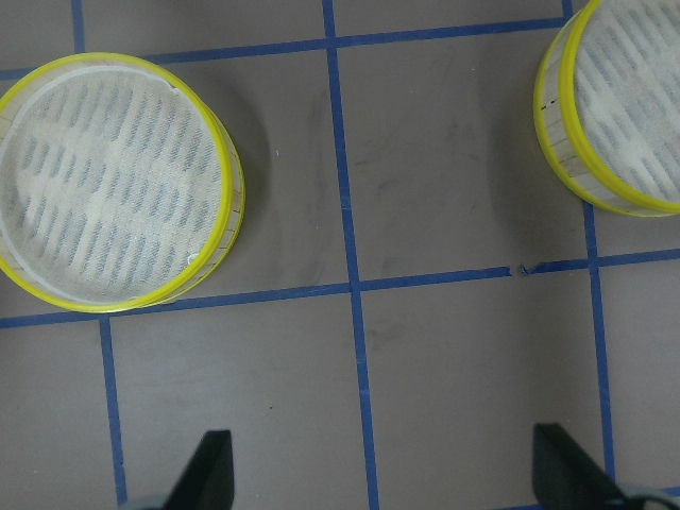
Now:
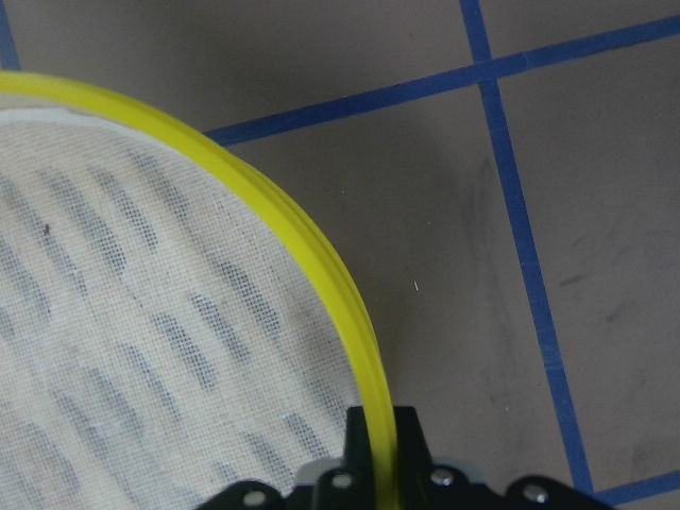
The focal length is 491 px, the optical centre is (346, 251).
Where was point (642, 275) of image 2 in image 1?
[401, 166]
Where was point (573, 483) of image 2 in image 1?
[348, 275]
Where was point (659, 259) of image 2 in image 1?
[411, 158]
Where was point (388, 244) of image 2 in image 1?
[265, 128]
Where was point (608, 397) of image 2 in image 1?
[373, 230]
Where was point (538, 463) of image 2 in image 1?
[330, 260]
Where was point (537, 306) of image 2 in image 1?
[341, 174]
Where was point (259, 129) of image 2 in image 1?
[204, 55]
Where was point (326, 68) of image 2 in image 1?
[245, 28]
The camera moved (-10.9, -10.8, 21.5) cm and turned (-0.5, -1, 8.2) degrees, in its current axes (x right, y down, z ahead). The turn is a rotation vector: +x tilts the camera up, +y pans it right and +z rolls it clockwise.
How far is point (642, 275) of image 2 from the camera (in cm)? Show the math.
Match in image 1: (401, 166)
Lens distortion: small
Corrected for the turn = (401, 166) rotated by (0.5, 1, -8.2) degrees = (397, 154)
Disparity in x = 397 - 642 = -245 px
Pixels from centre = 397 - 346 = 51 px
Depth = (focal length * move right - pixels from centre * move ahead) / disparity = (491 * (-10.9) - 51 * 21.5) / (-245) = (-5351.9 - 1096.5) / (-245) = -6448.4 / (-245) = 26.3 cm
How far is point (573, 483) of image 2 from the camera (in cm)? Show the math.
Match in image 1: (348, 275)
Lens distortion: small
Corrected for the turn = (348, 275) rotated by (0.5, 1, -8.2) degrees = (360, 270)
Disparity in x = 360 - 573 = -213 px
Pixels from centre = 360 - 346 = 14 px
Depth = (focal length * move right - pixels from centre * move ahead) / disparity = (491 * (-10.9) - 14 * 21.5) / (-213) = (-5351.9 - 301) / (-213) = -5652.9 / (-213) = 26.5 cm
